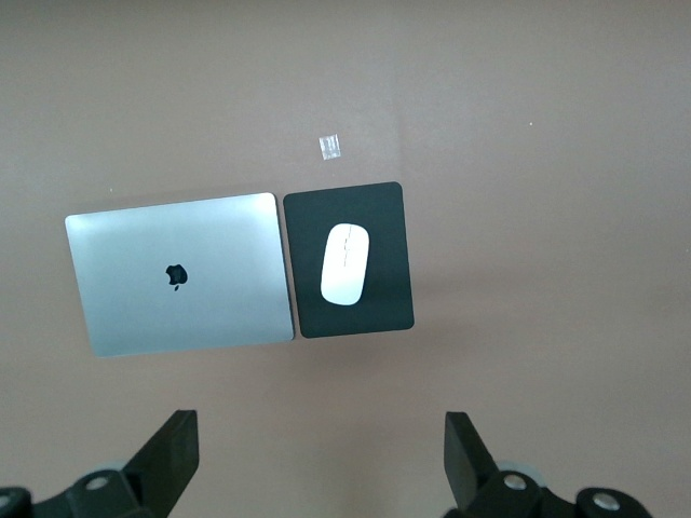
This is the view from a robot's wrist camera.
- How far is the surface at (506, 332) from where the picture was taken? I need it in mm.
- Approx. 591 millimeters.
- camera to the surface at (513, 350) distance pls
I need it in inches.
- Approx. 23.4 inches.
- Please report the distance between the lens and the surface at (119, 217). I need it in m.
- Approx. 0.584 meters.
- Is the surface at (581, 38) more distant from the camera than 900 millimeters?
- No.
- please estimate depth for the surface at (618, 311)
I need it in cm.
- Approx. 57.9 centimeters.
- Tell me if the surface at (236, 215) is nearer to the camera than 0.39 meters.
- No.
